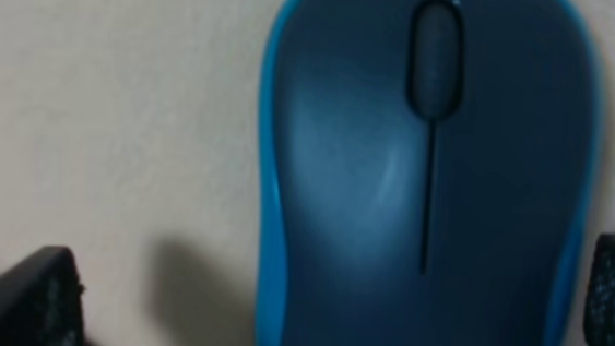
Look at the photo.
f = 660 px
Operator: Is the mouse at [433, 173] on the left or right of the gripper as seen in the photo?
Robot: Right
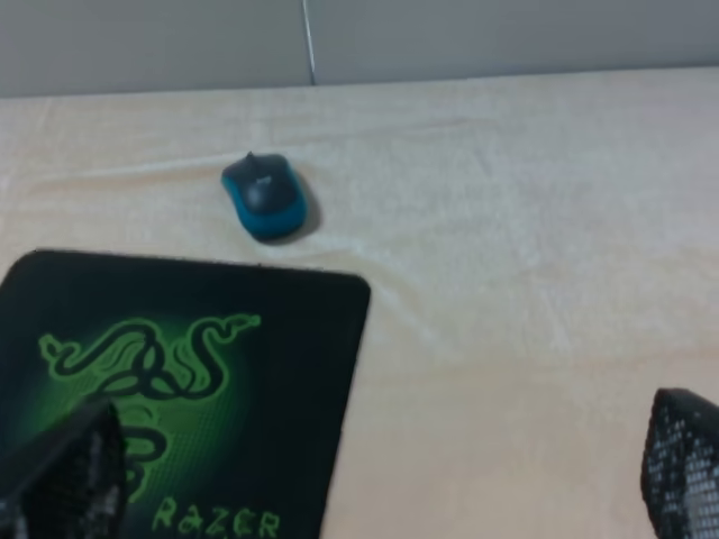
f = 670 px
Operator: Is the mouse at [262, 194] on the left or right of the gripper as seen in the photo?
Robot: Left
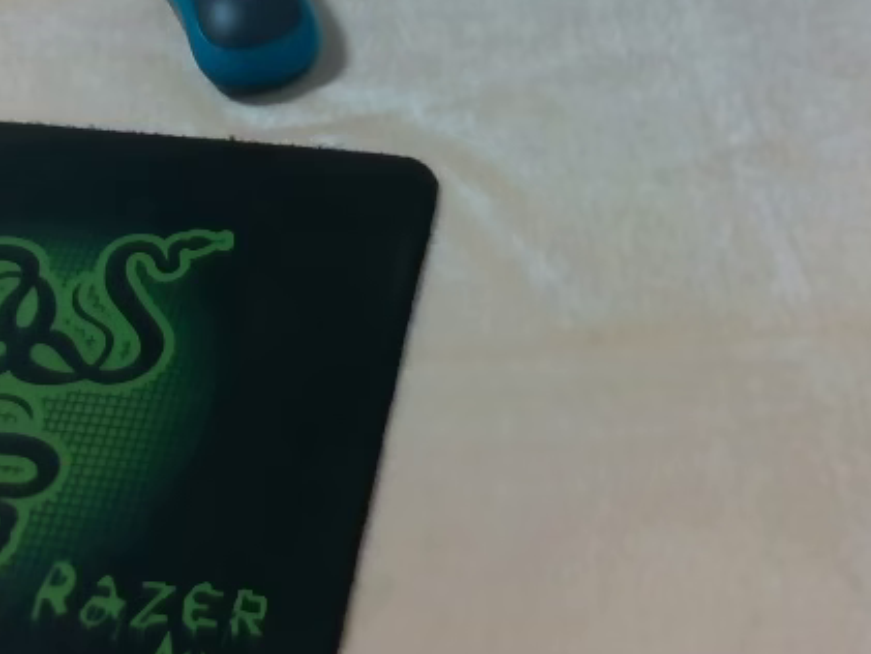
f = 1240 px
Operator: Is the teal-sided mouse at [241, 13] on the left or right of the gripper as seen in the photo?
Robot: Left
